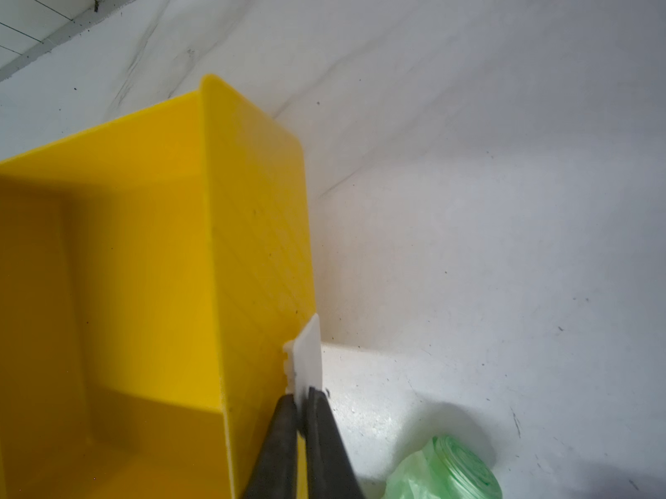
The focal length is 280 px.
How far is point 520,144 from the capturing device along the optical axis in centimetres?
16.5

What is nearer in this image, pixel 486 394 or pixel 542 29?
pixel 542 29

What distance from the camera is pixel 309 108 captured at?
20.3cm

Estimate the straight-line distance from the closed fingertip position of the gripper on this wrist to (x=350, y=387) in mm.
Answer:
126

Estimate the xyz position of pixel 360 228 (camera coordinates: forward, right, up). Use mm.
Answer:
(197, 17, 13)

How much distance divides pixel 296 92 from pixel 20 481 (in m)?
0.288

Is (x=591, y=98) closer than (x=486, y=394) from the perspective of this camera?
Yes

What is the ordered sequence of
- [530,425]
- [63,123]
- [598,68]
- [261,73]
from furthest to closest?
[63,123] > [261,73] > [530,425] > [598,68]

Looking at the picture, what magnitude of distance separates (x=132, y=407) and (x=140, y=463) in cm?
3.4

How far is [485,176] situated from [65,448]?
313 mm

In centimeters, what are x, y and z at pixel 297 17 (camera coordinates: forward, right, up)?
(20.0, -2.7, 15.6)

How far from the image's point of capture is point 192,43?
234mm

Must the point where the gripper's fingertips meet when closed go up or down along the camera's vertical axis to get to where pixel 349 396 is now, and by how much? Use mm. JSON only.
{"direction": "down", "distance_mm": 51}

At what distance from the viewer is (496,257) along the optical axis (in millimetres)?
173

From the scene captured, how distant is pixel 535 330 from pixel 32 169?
0.276 m

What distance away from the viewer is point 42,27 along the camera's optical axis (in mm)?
305

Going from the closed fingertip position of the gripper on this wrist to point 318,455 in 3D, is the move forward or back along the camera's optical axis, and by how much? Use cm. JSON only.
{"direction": "back", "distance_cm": 2.7}

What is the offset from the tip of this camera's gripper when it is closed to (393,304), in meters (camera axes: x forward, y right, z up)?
(0.100, 0.050, 0.016)

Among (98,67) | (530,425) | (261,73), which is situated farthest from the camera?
(98,67)

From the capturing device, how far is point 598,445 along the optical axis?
0.166 meters

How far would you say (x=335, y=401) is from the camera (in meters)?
0.216

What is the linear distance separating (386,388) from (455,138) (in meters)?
0.159

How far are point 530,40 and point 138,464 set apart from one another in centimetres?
33.2

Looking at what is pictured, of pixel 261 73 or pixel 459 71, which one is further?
pixel 261 73

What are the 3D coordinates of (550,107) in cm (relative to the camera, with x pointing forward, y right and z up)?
(16.0, 11.1, 6.9)

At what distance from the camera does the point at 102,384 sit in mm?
182

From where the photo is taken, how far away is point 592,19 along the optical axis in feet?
0.497
